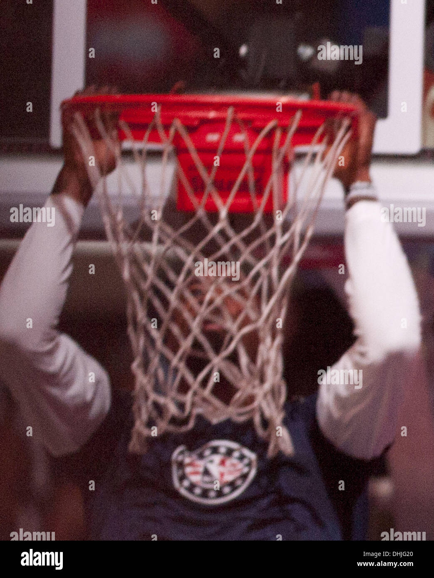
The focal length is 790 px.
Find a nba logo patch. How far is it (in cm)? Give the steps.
Pixel: (213, 471)
Edges: (172, 477), (256, 466)
Apparent span = √((256 - 172)² + (477 - 466)²) = 85 px
Actual span ≈ 14.4 cm
Depth = focal length × actual span / apparent span = 790 × 14.4 / 85 = 133.8 cm
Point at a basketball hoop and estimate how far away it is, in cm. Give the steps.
Pixel: (213, 233)
Edges: (204, 416), (219, 97)
Apparent span = √((219 - 204)² + (416 - 97)²) = 319 px
Actual span ≈ 48.9 cm
Depth = focal length × actual span / apparent span = 790 × 48.9 / 319 = 121.1 cm
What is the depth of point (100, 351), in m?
1.499
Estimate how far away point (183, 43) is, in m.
1.324
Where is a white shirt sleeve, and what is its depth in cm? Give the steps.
Pixel: (374, 339)
Edges: (361, 457), (380, 206)
Apparent span = √((380 - 361)² + (457 - 206)²) = 252 px
Actual span ≈ 39.3 cm
Depth = focal length × actual span / apparent span = 790 × 39.3 / 252 = 123.2 cm
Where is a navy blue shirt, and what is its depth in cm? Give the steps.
Pixel: (220, 484)
Edges: (58, 470), (363, 488)
Apparent span = √((363 - 58)² + (488 - 470)²) = 306 px
Actual span ≈ 51.8 cm
Depth = focal length × actual span / apparent span = 790 × 51.8 / 306 = 133.7 cm
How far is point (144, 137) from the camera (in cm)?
117.0
